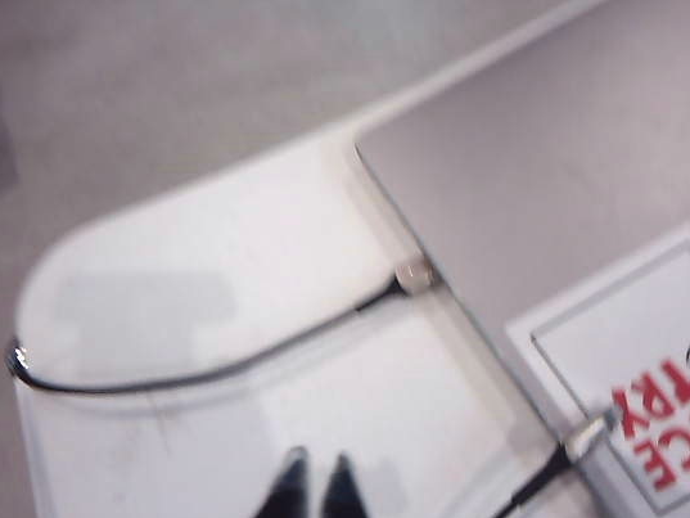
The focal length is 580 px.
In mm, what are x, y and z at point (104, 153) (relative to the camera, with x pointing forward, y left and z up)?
(1365, 549, 242)

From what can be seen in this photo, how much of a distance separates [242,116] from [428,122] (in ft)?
3.544

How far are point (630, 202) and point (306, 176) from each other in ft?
0.546

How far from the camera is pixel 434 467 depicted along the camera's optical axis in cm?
24.2

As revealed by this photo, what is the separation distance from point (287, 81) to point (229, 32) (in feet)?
0.820

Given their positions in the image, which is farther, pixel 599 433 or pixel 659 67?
pixel 659 67

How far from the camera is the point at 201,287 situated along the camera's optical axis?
310 millimetres

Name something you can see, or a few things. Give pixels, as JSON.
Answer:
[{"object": "charging cable", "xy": [536, 483]}]

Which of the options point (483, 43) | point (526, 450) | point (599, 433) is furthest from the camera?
point (483, 43)

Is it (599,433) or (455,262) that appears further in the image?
(455,262)

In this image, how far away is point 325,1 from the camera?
55.66 inches

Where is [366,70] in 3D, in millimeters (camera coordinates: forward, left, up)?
(1285, -49, 419)

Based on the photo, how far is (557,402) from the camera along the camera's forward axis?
0.222 meters

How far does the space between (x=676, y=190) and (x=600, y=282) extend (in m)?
0.056

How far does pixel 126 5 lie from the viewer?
5.255 feet

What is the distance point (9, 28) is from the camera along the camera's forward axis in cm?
168.7

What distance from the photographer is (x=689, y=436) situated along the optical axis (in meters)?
0.206

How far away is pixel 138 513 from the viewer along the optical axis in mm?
264
